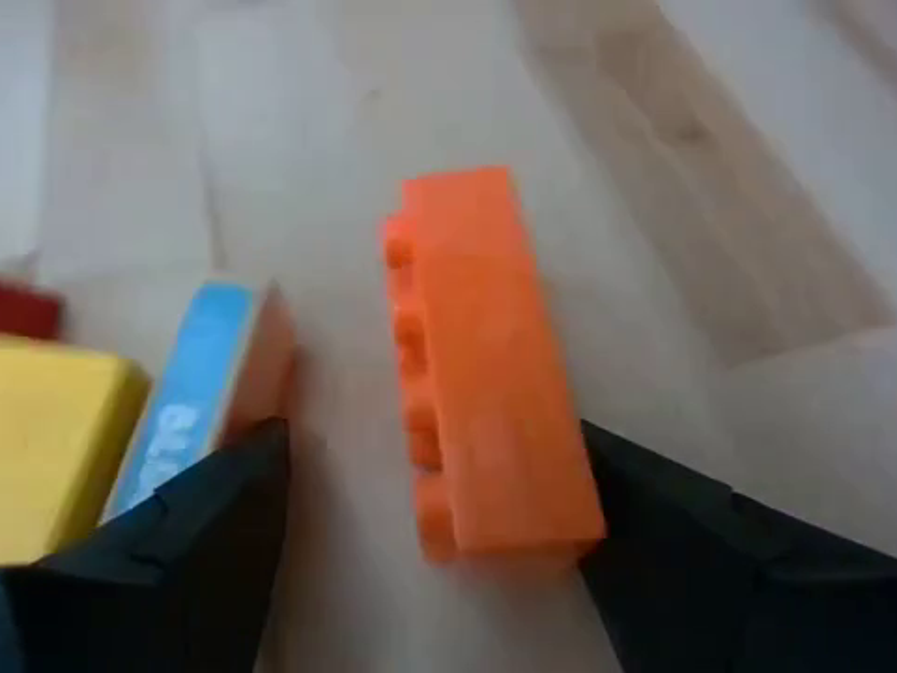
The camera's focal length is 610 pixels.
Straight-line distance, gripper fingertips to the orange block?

About 26 millimeters.

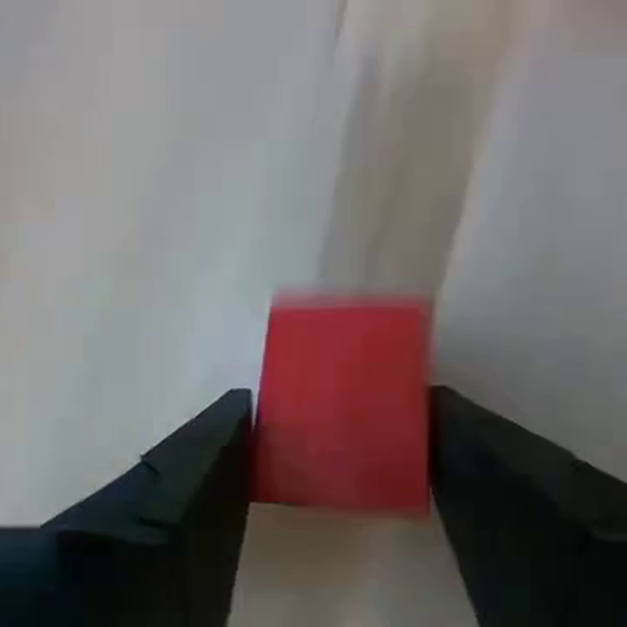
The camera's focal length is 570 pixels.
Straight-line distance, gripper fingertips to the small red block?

About 11 millimeters.

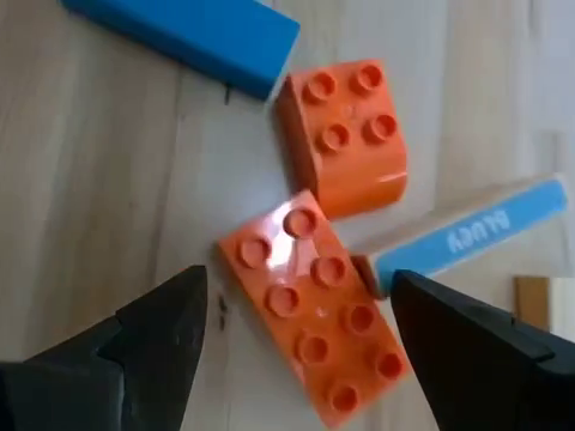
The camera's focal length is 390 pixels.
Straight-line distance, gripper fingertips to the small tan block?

About 91 millimeters.

